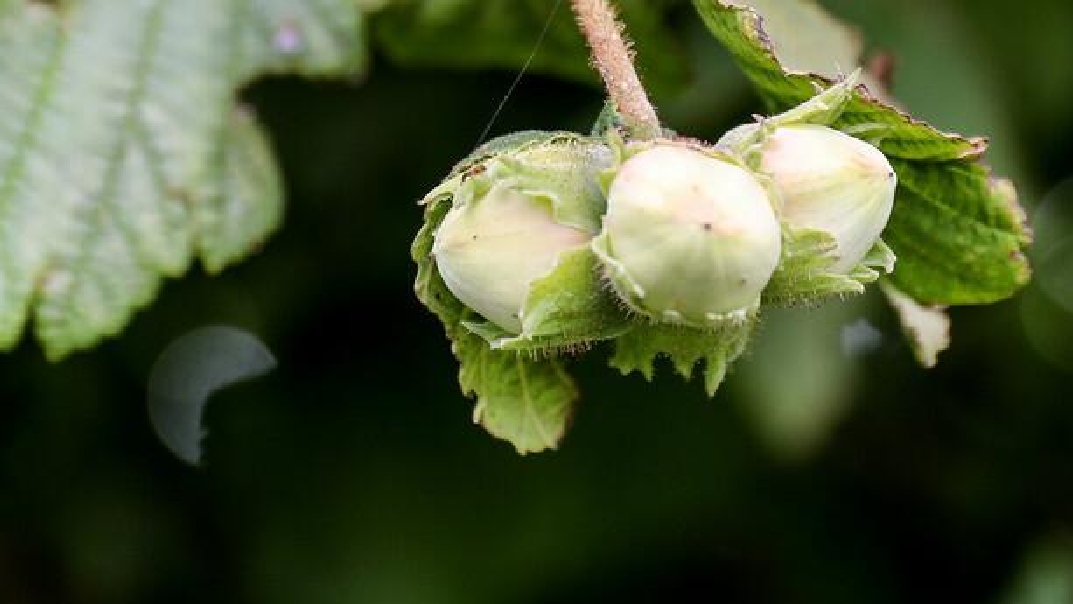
Q1. How distant is the surface at x=541, y=51 from the surface at x=690, y=244? (in cm) Leave out the unit.
A1. 7.5

Q2. Which one is closer up, the immature hazelnut seen at x=688, y=237 or the surface at x=541, y=51?
A2. immature hazelnut seen at x=688, y=237

Q3. When you look at this picture and think about how far things are from the camera, which would you say is nearer, the surface at x=821, y=112 or the surface at x=128, y=118?
A3. surface at x=821, y=112

Q4. Give me the range from the camera to the surface at x=690, y=244. (in cm) Leave out the unit.
A4. 20.1

Q5. Next, the distance between the surface at x=821, y=112 and the immature hazelnut seen at x=688, y=237. (in cm) Leave out the unit.
A5. 2.3

